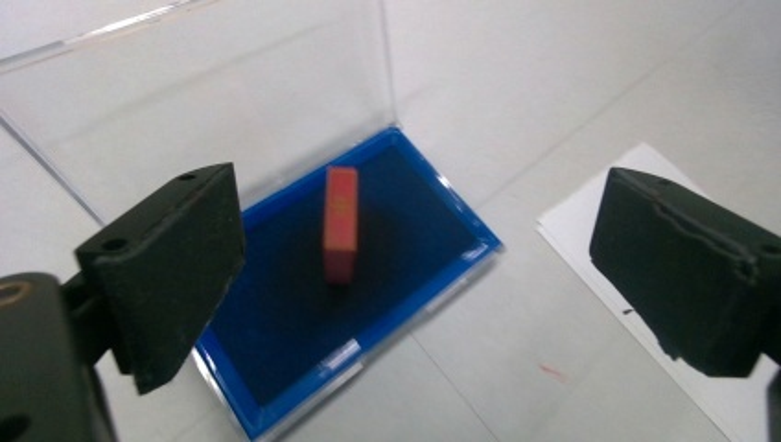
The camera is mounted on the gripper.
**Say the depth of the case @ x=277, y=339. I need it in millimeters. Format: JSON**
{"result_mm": 159}

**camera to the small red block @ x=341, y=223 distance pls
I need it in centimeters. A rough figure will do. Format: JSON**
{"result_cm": 14}

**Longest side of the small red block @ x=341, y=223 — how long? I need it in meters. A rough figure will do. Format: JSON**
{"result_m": 0.05}

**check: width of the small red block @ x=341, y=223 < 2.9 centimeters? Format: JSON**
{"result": true}

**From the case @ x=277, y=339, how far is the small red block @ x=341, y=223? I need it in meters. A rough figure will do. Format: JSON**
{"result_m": 0.06}

